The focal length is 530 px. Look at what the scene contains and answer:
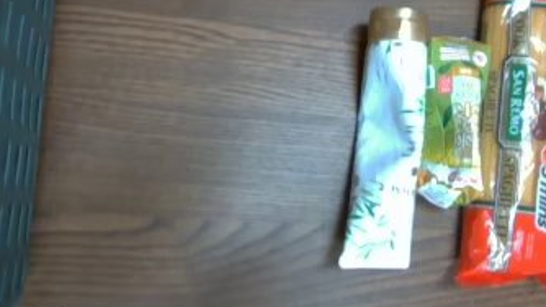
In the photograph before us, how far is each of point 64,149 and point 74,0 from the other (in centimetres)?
11.8

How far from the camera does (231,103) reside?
44.6 centimetres

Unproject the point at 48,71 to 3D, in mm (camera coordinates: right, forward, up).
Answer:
(-172, 437, 64)

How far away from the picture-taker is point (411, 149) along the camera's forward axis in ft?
1.315

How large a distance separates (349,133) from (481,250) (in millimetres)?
148

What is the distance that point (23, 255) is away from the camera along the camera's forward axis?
390 mm

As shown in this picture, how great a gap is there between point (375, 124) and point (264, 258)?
0.465ft

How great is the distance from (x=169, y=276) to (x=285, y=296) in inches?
3.67

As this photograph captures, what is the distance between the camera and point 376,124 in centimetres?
42.2

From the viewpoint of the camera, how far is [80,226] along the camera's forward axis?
43.0cm

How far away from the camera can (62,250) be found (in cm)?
42.8

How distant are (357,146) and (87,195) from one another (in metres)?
0.215

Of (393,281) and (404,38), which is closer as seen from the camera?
(404,38)

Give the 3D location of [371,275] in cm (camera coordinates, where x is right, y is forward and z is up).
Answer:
(8.5, 44.3, -10.3)

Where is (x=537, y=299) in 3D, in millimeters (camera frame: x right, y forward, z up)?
(239, 453, -133)

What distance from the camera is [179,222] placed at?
1.430 ft

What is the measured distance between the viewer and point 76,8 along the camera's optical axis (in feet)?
1.453

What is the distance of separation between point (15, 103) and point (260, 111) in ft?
0.597

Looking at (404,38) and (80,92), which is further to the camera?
(80,92)

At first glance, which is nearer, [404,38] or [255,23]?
[404,38]

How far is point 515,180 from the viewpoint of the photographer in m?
0.421
